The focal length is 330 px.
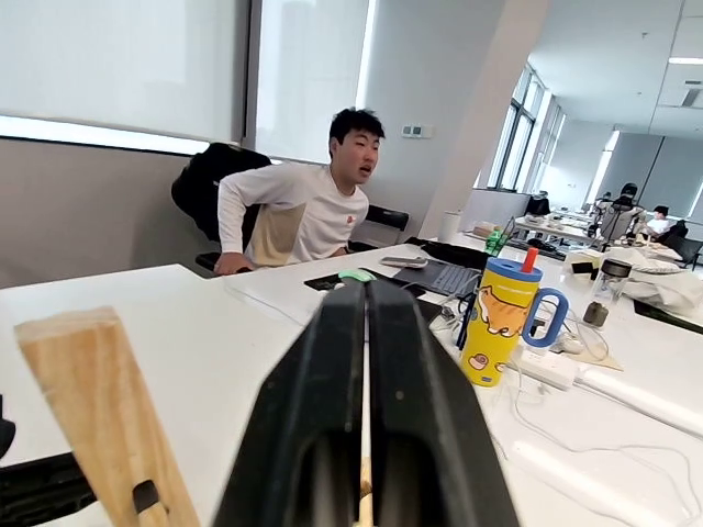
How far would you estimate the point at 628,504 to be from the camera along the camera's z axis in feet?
1.150

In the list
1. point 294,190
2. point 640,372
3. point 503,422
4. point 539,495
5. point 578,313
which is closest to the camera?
point 539,495

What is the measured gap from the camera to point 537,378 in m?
0.561

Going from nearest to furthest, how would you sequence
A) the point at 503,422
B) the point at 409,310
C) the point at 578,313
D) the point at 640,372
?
1. the point at 409,310
2. the point at 503,422
3. the point at 640,372
4. the point at 578,313

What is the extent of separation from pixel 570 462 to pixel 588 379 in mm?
238

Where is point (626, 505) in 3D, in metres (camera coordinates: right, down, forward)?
(0.286, 0.240, 0.349)

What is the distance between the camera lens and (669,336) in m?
0.810

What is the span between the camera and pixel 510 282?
0.482 meters

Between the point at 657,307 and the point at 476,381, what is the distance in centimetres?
92.6

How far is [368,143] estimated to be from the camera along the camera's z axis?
3.555 feet

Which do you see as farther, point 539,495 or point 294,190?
point 294,190

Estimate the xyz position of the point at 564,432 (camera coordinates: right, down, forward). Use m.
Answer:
(0.277, 0.203, 0.447)

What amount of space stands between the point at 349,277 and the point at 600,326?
1.996 feet

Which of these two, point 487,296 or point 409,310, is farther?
point 487,296

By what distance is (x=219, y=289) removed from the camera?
705 mm

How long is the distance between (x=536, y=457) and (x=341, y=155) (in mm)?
967

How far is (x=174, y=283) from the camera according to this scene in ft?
2.302

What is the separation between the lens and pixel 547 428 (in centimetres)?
44.7

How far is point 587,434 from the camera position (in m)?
0.449

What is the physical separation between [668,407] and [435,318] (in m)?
0.398

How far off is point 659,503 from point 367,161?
101.9 centimetres

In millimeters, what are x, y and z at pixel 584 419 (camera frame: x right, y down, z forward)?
(325, 199, 476)

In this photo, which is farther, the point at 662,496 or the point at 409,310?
the point at 662,496
